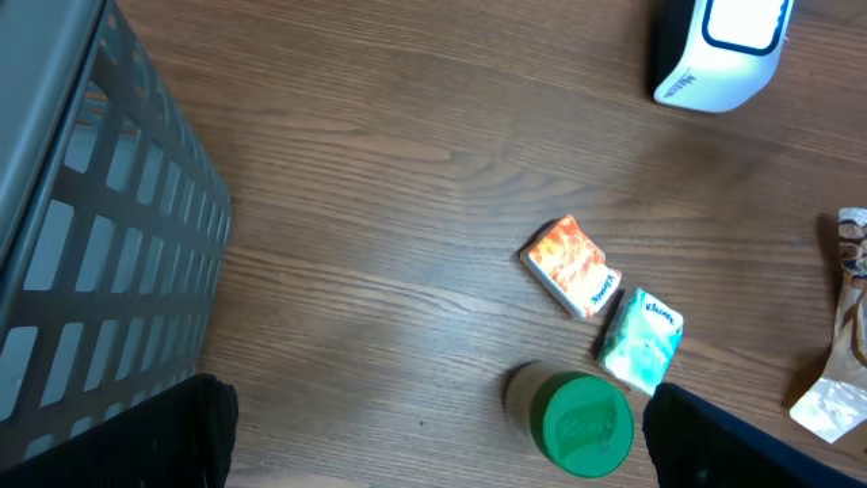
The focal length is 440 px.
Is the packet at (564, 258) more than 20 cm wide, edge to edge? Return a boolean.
False
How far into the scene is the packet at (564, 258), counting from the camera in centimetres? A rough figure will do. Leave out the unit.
36
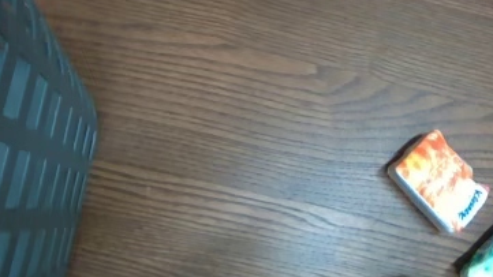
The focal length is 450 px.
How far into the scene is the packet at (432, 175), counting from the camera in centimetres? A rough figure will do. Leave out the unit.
37
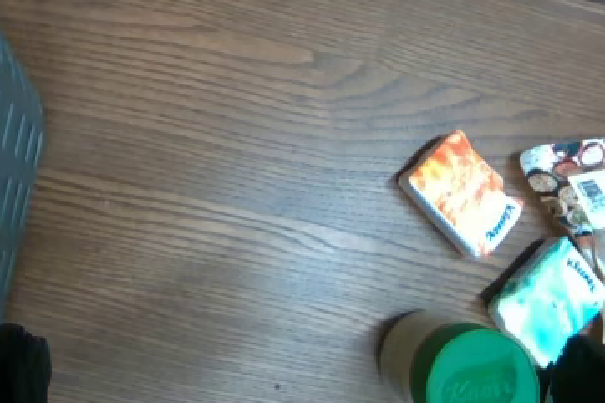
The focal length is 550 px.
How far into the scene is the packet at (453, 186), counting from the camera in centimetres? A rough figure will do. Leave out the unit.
37
